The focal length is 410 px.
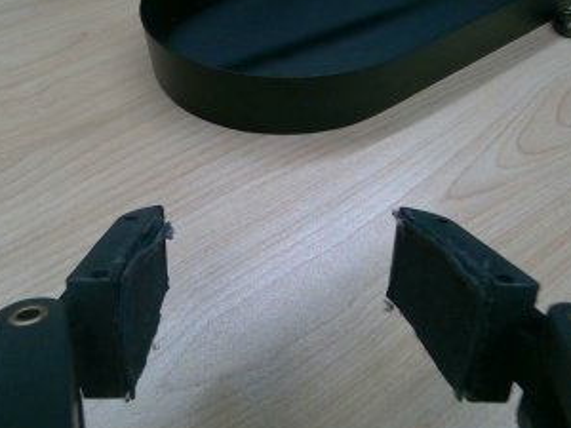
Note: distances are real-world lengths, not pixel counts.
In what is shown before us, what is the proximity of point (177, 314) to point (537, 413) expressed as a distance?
10.1 centimetres

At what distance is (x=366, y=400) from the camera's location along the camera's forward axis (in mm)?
123

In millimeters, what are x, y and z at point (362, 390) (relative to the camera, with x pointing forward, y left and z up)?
(125, -22, -52)

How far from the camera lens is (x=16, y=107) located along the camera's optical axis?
0.654 feet

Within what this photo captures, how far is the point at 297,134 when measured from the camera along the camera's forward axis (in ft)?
0.63

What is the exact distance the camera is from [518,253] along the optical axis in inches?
6.20

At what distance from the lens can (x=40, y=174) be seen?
17.2 cm

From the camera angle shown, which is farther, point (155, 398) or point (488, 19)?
point (488, 19)

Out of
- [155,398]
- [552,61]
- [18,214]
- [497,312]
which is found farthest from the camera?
[552,61]

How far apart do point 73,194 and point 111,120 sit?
0.05m

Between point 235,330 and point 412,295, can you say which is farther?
point 235,330

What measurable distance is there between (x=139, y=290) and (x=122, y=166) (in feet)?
0.38

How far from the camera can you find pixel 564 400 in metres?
0.06

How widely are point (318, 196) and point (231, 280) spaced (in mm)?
51

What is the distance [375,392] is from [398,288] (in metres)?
0.04

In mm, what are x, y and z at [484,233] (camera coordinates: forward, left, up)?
(163, -74, -7)

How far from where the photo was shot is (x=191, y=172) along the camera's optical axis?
0.18m

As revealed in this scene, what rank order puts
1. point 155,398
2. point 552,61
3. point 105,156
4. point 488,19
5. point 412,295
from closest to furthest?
point 412,295, point 155,398, point 105,156, point 488,19, point 552,61

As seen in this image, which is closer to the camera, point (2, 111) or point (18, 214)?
point (18, 214)

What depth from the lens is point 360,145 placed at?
0.623 feet

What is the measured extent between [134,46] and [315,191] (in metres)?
0.15

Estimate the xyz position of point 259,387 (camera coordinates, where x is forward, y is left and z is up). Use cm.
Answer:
(12.3, 0.8, -5.2)

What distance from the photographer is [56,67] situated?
22.2 centimetres
